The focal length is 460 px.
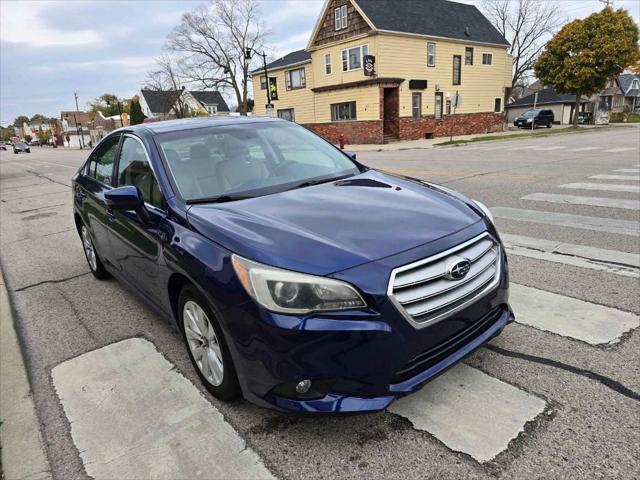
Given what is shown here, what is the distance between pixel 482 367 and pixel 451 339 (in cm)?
69

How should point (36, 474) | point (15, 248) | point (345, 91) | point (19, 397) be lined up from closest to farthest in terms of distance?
point (36, 474), point (19, 397), point (15, 248), point (345, 91)

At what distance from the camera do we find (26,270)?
19.9 feet

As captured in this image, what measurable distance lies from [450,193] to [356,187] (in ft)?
2.20

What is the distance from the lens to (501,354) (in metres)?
3.07

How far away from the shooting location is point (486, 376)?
282cm

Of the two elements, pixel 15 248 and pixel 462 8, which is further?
pixel 462 8

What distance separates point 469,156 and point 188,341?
15.4 meters

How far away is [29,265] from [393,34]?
93.2 feet

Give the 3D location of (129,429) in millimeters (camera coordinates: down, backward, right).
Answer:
(1099, -2650, -1105)

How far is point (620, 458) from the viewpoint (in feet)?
7.04

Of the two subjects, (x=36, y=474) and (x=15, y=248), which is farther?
(x=15, y=248)

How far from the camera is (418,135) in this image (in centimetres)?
3203

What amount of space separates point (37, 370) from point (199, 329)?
1.62m

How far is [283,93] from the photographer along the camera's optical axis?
3909 centimetres

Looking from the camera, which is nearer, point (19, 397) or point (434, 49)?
point (19, 397)

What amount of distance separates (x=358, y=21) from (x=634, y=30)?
2250cm

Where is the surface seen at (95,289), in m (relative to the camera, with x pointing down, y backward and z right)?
(0.54, -5.00, -2.45)

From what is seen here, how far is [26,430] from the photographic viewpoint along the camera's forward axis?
2.74 m

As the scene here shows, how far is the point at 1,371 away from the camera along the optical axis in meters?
3.38

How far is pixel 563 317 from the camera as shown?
11.7ft

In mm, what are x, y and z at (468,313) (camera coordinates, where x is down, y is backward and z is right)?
(393, -2443, 794)

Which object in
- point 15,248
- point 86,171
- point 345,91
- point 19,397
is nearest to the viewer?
point 19,397
